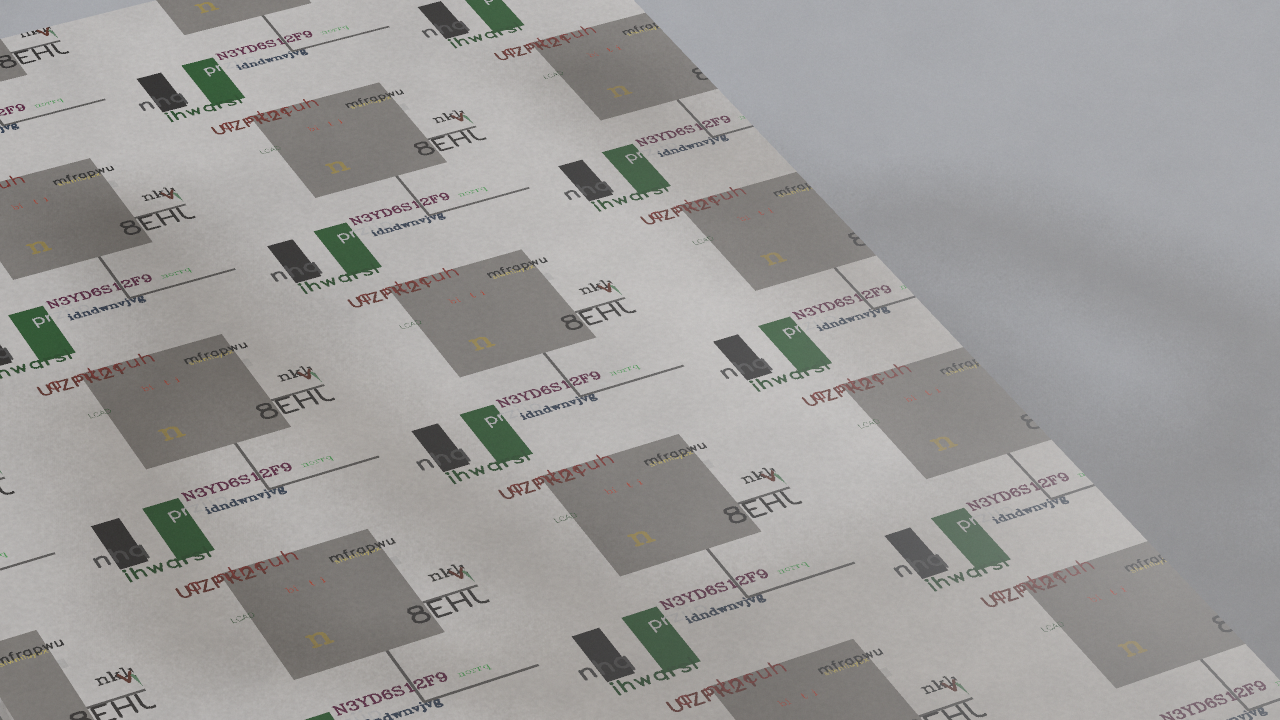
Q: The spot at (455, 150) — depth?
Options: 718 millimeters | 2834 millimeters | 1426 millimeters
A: 718 millimeters
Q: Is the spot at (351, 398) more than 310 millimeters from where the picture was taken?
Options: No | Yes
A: Yes
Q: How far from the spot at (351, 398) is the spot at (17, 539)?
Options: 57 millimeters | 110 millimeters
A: 57 millimeters
